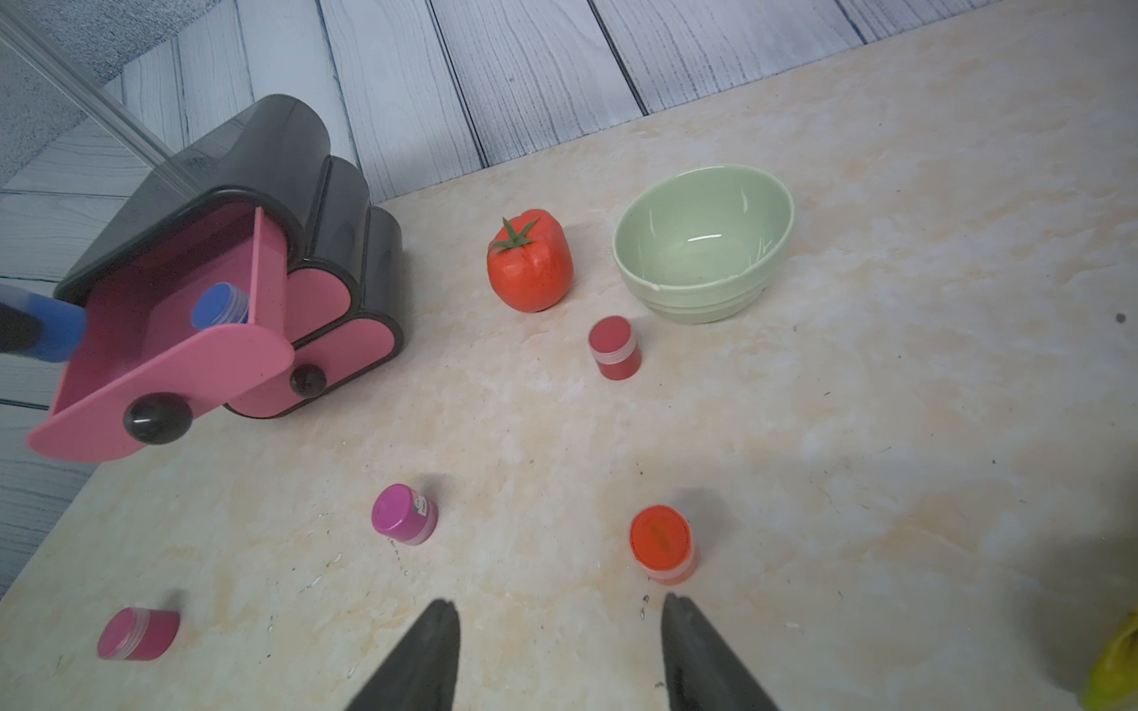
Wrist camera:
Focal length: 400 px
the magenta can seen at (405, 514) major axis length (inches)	1.7
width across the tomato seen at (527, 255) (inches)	2.7
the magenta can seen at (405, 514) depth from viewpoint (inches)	10.3
